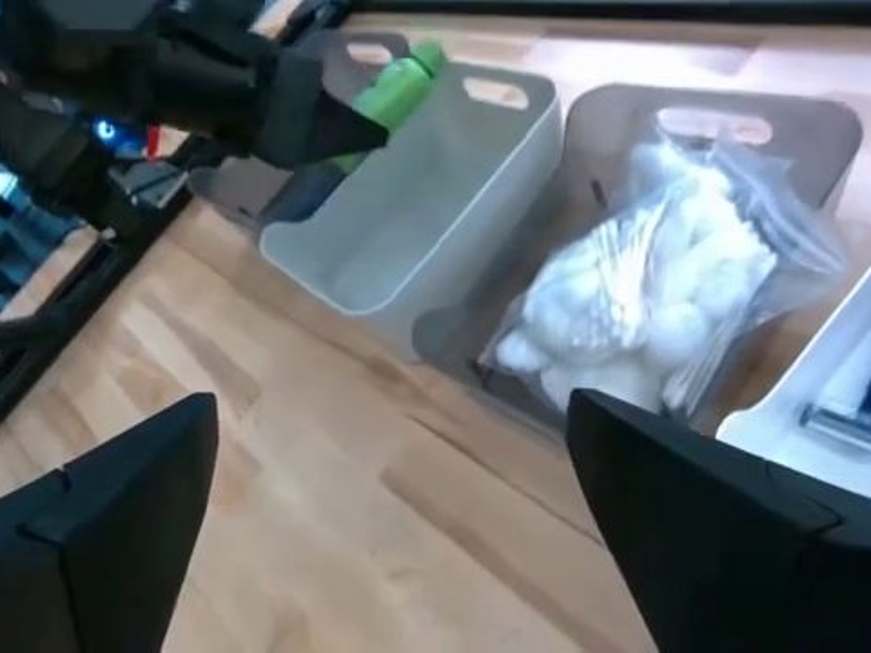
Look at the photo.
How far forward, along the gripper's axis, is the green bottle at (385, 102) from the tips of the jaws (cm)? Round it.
32 centimeters
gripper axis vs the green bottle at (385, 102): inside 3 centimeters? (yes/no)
no
